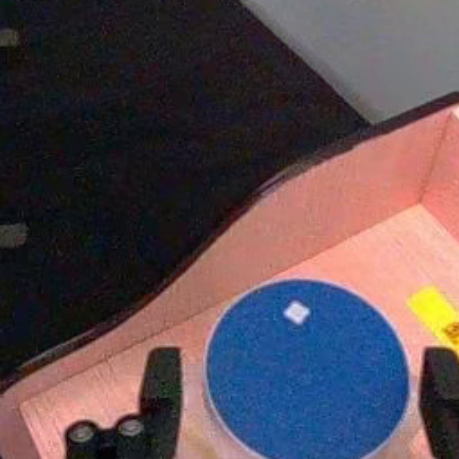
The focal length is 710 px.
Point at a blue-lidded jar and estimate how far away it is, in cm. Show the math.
Position in the image: (303, 378)
Endpoints: (204, 390), (409, 390)
Size in the image = 409 − 204 = 205 px
True size ≈ 5.0 cm
Distance = focal length × true size / size in the image = 710 × 5.0 / 205 = 17.3 cm
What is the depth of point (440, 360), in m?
0.17
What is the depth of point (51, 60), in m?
0.48
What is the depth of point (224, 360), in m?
0.17
